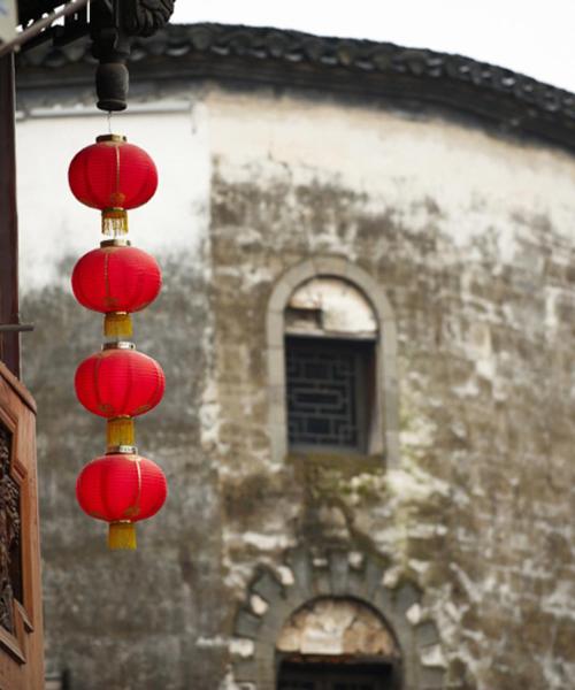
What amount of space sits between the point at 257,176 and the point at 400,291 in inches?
61.1

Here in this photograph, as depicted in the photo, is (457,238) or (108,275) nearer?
(108,275)

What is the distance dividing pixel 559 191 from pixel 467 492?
3212 mm

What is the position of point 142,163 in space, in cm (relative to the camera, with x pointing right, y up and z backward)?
(-72, 90, -1391)

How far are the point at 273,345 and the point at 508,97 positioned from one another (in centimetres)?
316

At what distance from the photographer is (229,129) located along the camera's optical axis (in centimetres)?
2353

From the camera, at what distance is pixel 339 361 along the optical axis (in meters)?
23.5

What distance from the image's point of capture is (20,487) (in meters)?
13.1

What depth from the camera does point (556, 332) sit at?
2477 centimetres

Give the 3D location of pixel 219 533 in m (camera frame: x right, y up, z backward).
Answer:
(-0.55, -1.51, -22.59)

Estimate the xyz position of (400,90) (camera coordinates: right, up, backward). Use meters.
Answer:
(0.97, 2.17, -24.00)

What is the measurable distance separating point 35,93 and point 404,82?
313 centimetres

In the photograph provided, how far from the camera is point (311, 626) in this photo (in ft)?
74.4

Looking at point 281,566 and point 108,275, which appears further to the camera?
point 281,566

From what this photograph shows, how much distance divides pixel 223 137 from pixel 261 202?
0.63 m

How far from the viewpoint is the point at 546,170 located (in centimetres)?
2503

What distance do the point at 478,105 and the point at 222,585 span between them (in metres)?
4.91

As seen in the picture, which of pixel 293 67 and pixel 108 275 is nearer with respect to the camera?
pixel 108 275

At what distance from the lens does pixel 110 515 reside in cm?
1364

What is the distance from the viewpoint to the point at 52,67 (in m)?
23.3

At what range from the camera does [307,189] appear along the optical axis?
23.7 meters
